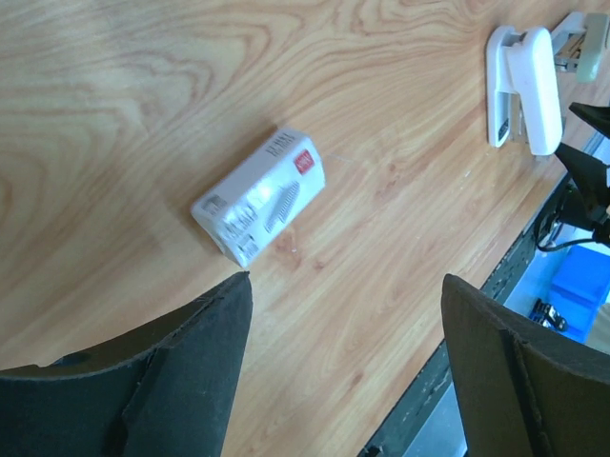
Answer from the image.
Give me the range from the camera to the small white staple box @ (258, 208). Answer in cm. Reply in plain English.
The distance from the camera to the small white staple box @ (258, 208) is 16.3 centimeters.
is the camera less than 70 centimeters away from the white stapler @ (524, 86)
yes
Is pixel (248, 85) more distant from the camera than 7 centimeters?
yes
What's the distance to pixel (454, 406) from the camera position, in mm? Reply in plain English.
Pixel (454, 406) sits 607 millimeters from the camera.
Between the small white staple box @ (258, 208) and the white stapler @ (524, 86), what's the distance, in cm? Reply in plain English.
The small white staple box @ (258, 208) and the white stapler @ (524, 86) sit about 23.9 centimeters from each other.
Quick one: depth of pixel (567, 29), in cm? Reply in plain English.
Pixel (567, 29) lies at roughly 37.4 centimeters from the camera.
